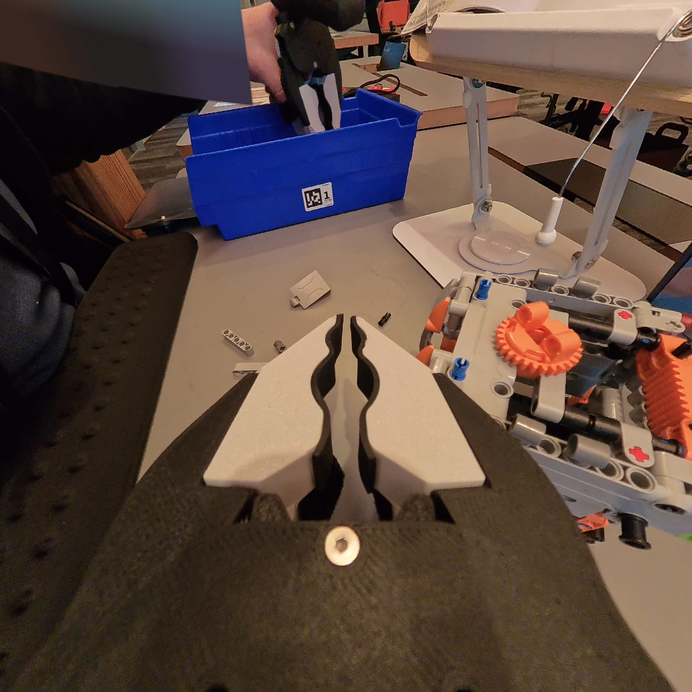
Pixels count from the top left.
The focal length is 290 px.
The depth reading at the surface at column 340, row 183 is 38 cm.
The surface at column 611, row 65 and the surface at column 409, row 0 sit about 656 cm from each other.
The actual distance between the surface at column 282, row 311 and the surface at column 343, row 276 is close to 8 cm.
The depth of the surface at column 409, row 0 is 432 cm.
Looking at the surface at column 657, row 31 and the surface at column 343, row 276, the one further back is the surface at column 343, row 276.
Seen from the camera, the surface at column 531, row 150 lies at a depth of 52 cm.
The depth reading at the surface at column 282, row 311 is 29 cm.
